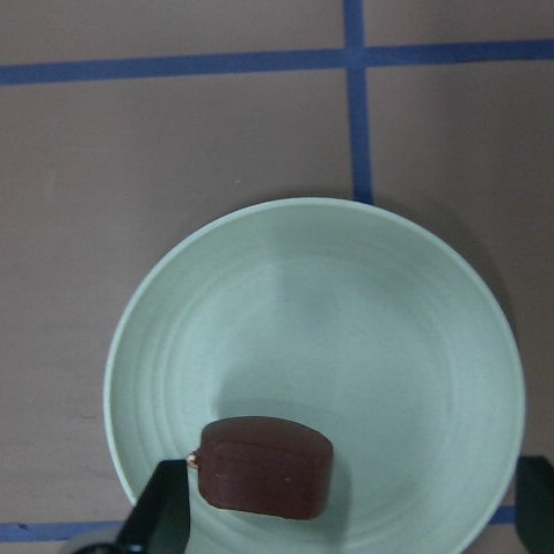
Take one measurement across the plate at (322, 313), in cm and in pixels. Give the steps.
Actual size ≈ 19.6 cm
Edges: (106, 376), (520, 376)
Apparent size = 520 - 106 = 414 px
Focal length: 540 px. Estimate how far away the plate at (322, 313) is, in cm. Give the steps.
Depth = focal length × actual size / apparent size = 540 × 19.6 / 414 = 25.6 cm
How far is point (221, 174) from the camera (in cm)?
27.2
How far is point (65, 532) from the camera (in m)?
0.289
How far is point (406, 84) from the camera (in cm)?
26.8
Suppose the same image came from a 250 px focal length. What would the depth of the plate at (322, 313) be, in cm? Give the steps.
Depth = focal length × actual size / apparent size = 250 × 19.6 / 414 = 11.8 cm
